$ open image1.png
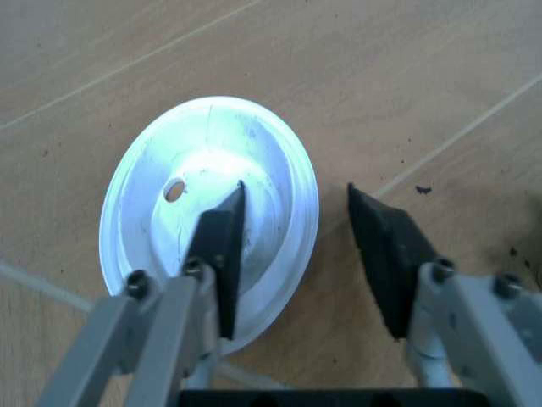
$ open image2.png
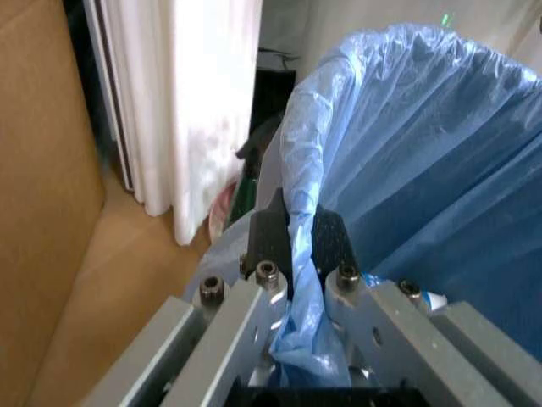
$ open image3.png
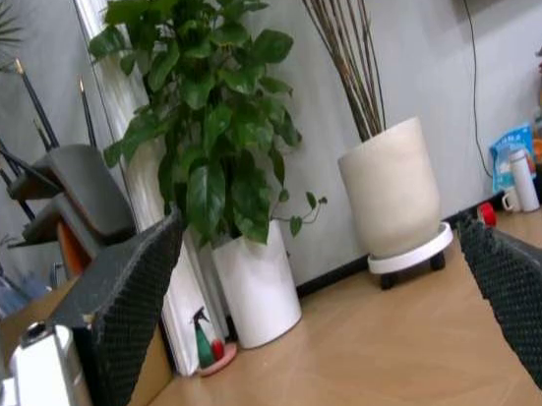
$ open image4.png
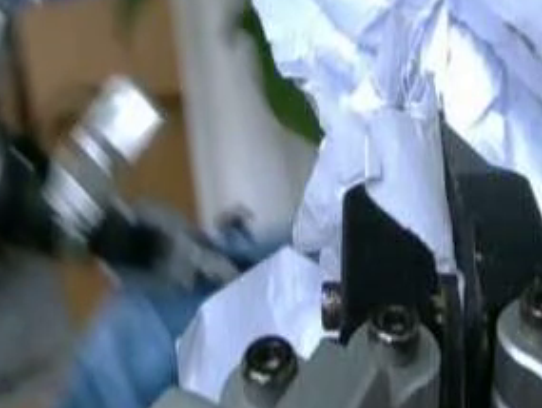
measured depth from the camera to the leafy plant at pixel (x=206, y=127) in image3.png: 143 cm
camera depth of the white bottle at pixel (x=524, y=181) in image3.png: 142 cm
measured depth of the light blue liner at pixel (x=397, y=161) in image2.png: 20 cm
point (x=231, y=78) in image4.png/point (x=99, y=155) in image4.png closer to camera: Point (x=99, y=155) in image4.png
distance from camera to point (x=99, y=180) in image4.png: 53 cm
